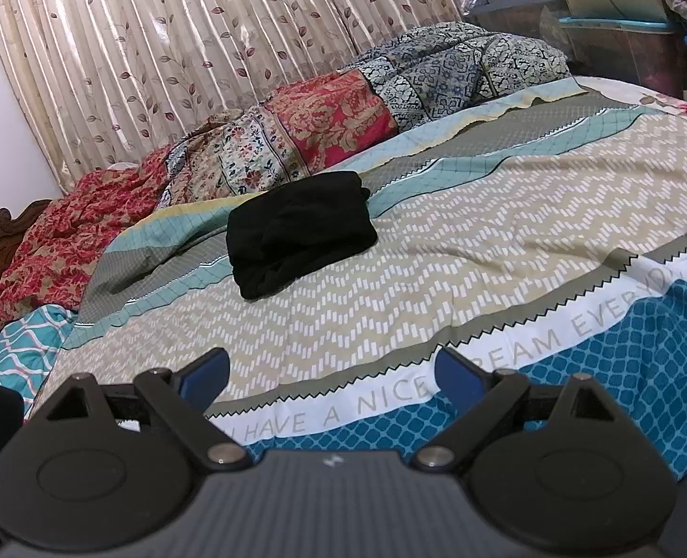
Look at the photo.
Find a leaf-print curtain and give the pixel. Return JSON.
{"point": [196, 49]}
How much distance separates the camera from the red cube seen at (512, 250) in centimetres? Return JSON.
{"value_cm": null}
